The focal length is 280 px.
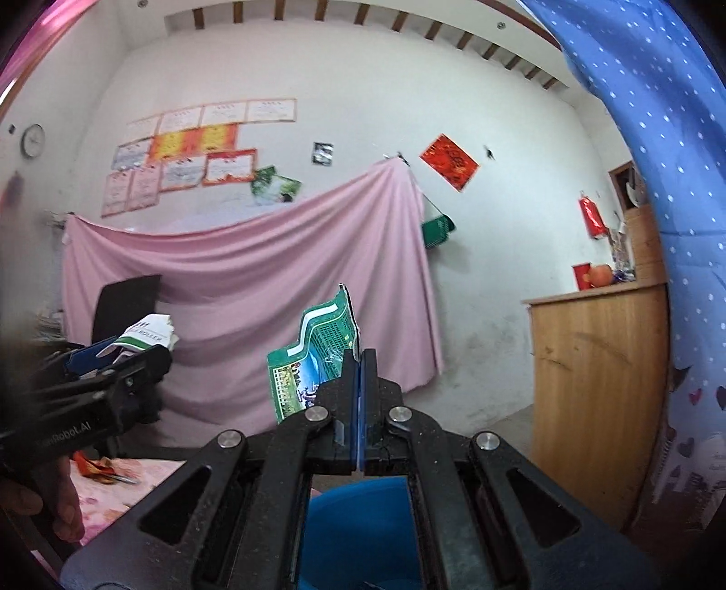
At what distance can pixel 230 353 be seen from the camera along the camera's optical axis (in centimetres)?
103.3

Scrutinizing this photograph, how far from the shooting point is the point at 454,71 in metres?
1.727

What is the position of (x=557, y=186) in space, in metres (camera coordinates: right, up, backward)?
(1.692, 0.868, -1.794)

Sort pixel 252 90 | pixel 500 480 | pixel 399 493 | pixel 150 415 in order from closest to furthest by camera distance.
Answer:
pixel 500 480 < pixel 399 493 < pixel 150 415 < pixel 252 90

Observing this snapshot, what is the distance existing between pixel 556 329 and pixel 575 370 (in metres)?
0.114

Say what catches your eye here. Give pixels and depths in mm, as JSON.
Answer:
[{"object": "green packet", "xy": [312, 362], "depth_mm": 155}]

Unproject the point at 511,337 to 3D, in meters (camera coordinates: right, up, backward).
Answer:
(0.897, -0.284, -1.430)

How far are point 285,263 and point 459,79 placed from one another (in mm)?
2073

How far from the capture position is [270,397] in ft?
3.431

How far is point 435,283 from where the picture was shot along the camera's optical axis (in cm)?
135.4

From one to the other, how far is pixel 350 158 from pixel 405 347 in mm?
983

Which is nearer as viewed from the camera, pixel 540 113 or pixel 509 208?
pixel 509 208

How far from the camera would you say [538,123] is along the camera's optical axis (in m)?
1.918

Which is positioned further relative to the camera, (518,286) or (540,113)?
(540,113)

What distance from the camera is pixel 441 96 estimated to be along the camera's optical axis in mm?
1609

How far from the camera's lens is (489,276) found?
4.750 ft

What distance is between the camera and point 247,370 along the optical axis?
1.039m

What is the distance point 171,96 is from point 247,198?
1.042 meters
